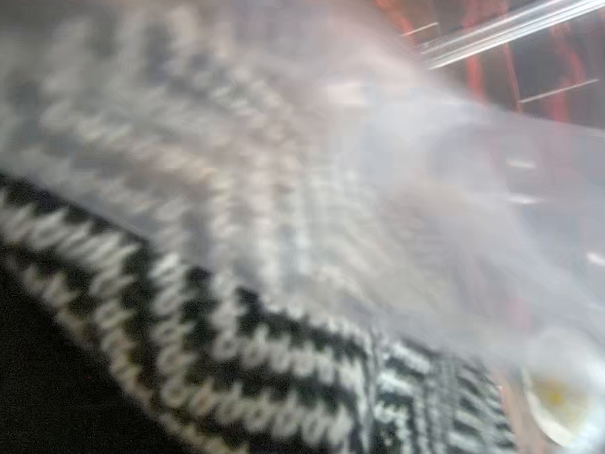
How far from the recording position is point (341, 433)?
0.073 m

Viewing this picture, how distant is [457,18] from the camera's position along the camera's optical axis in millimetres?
565

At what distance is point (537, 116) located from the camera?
559 mm

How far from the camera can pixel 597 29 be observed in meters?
0.498

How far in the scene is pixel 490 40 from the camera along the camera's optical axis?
57.8cm

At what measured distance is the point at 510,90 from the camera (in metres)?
0.574

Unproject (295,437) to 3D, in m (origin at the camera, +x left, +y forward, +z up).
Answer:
(0.001, 0.068, -0.038)

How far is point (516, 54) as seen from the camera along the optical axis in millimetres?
562

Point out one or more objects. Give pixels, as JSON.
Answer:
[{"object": "scarf", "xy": [246, 355]}]

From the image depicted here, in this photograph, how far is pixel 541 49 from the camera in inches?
21.34
